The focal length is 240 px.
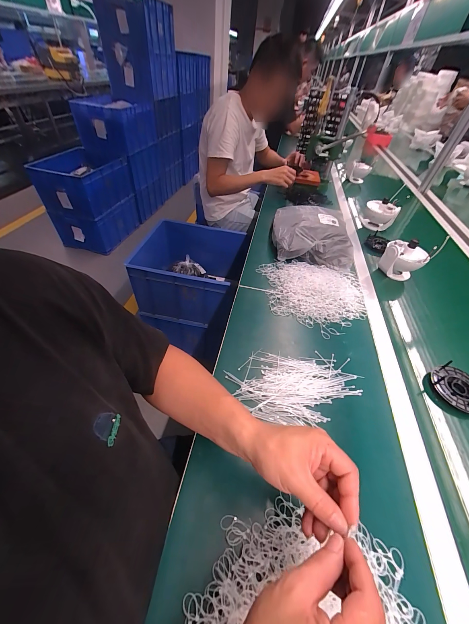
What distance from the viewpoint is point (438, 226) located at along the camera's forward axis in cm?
130.6

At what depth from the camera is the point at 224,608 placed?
272 mm

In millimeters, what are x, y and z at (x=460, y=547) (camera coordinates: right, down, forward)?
(325, 338, 349)

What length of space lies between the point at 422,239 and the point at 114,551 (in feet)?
5.619

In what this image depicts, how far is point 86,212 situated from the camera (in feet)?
5.308

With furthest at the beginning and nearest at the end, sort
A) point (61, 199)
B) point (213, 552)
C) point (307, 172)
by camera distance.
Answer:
point (61, 199) → point (307, 172) → point (213, 552)

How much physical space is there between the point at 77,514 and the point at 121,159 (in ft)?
6.762

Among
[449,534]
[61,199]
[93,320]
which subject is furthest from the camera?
[61,199]

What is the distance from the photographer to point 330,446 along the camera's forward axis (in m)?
0.264

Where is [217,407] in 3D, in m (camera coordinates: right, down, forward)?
(-0.022, 0.125, 0.318)

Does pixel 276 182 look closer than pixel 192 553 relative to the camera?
No

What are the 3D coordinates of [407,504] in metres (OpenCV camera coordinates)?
(0.250, 0.279, 0.352)

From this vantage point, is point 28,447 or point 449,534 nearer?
point 28,447

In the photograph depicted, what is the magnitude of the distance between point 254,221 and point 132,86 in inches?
55.82

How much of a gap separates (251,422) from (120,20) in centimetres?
213.4

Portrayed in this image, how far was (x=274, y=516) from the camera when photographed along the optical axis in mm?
335

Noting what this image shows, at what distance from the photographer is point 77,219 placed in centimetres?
168.6

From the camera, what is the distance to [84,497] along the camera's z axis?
202mm

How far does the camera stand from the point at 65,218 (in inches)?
66.76

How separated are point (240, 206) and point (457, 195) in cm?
144.7

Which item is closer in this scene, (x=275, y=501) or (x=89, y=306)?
(x=89, y=306)

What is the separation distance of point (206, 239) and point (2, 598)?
1.231 metres

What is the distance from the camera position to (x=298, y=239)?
2.454 ft
